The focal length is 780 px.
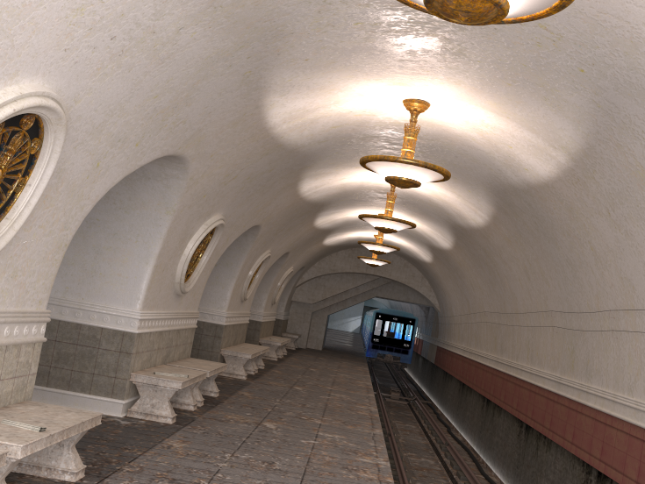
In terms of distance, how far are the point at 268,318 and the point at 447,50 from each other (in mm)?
16456

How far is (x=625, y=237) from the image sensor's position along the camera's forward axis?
7784 millimetres

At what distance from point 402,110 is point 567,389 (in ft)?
15.4

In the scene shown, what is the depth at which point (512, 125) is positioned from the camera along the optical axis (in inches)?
320

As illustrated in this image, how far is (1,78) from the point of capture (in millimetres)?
4375

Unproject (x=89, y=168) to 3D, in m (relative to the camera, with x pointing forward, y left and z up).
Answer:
(6.13, 1.78, 0.56)

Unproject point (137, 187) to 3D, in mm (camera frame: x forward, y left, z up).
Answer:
(8671, 2014, 594)

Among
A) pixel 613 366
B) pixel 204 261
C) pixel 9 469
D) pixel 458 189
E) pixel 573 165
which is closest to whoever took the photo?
pixel 9 469

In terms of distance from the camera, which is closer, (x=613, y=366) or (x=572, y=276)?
(x=613, y=366)

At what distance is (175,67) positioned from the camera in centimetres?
591

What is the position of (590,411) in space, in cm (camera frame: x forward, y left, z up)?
(956, -338, -214)

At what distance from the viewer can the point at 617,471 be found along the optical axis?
828 centimetres

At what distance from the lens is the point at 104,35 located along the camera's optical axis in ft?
16.0

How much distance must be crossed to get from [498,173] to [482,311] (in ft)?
28.4

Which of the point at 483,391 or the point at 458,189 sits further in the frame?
the point at 483,391

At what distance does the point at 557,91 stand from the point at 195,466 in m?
4.64

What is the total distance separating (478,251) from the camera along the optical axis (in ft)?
50.7

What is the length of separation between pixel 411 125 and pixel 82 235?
3957 millimetres

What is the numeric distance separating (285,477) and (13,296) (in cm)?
301

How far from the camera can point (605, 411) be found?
8.89 meters

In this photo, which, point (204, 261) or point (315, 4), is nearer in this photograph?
point (315, 4)

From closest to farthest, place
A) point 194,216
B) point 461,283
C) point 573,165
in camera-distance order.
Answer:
point 573,165 → point 194,216 → point 461,283

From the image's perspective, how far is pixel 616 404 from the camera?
8639 millimetres
